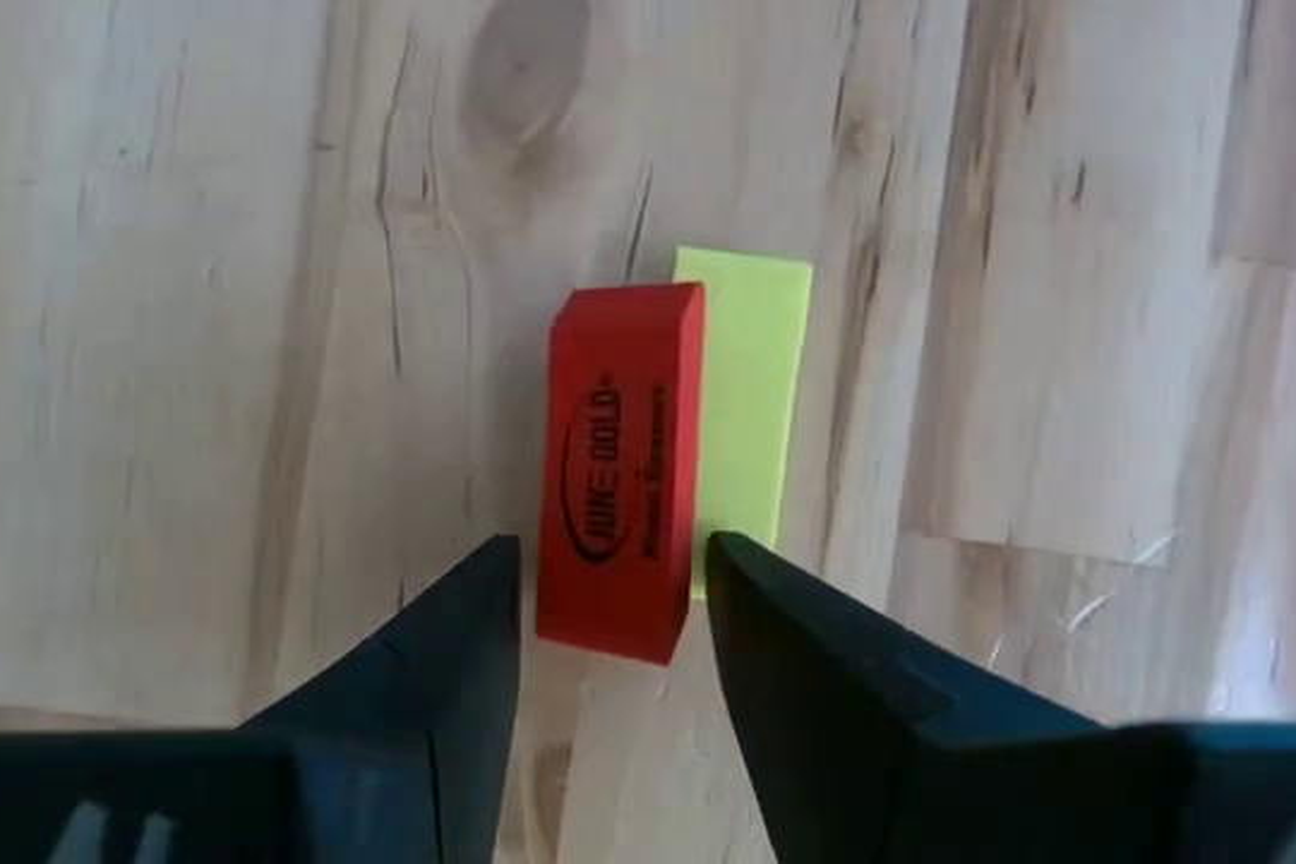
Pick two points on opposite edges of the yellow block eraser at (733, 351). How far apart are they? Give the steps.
Actual size ≈ 3.8 cm
Opposite edges: (713, 532), (744, 253)
Apparent size = sqrt((744 - 713)^2 + (532 - 253)^2) = 281 px
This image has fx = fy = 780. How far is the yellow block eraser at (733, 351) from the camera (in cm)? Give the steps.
Depth = focal length * actual size / apparent size = 780 * 3.8 / 281 = 10.5 cm
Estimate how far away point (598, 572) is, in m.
0.099
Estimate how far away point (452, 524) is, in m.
0.106
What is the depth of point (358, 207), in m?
0.105
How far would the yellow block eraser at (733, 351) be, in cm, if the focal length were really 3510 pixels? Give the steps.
Depth = focal length * actual size / apparent size = 3510 * 3.8 / 281 = 47.5 cm
